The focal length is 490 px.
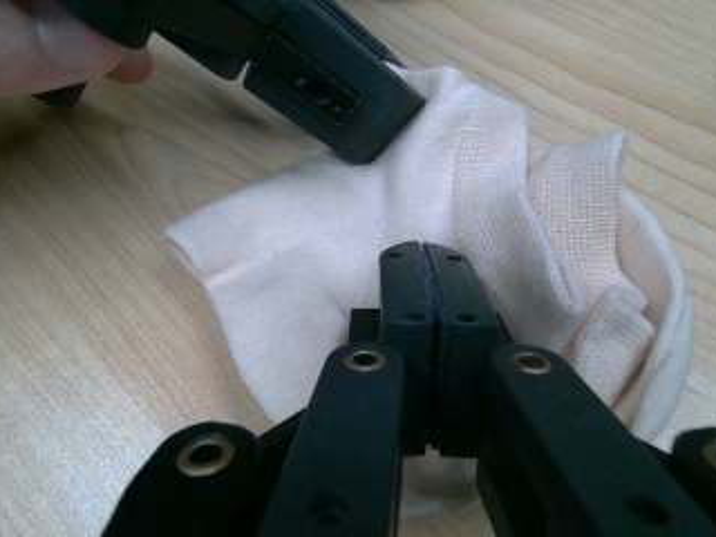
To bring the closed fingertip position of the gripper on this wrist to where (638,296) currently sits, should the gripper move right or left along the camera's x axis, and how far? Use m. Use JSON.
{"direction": "right", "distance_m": 0.045}

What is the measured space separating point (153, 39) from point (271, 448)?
165mm

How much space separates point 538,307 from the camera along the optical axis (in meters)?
0.10

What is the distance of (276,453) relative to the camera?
0.06m

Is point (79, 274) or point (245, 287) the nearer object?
point (245, 287)

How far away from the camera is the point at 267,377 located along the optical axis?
0.10 meters

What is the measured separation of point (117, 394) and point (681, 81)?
0.610 ft

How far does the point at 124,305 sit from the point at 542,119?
13.0 centimetres

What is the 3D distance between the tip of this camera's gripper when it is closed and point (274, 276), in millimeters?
33

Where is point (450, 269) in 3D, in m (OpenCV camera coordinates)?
(0.018, 0.000, 0.091)

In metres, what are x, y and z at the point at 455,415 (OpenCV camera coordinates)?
(0.016, 0.023, 0.077)

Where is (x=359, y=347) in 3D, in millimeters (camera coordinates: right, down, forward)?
(0, 12, 74)

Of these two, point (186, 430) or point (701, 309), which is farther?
point (701, 309)

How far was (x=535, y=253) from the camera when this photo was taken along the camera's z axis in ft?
0.31

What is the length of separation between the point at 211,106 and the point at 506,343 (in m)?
0.12

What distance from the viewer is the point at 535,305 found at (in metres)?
0.10

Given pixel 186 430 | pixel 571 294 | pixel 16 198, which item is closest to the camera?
pixel 186 430

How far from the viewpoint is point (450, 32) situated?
167 millimetres

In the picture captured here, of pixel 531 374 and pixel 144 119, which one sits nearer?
pixel 531 374

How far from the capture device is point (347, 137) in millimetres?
111

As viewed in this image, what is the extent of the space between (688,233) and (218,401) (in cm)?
12.5

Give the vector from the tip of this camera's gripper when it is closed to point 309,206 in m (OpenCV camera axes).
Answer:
(-0.025, -0.023, 0.006)

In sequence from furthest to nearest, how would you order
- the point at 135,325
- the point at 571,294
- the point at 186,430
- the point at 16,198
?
the point at 16,198
the point at 135,325
the point at 571,294
the point at 186,430

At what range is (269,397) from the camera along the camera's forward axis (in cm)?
9.6

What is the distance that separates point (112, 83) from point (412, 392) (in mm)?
149

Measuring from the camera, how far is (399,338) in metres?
0.08

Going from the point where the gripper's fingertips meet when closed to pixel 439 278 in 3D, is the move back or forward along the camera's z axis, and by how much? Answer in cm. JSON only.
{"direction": "back", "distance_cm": 2.4}
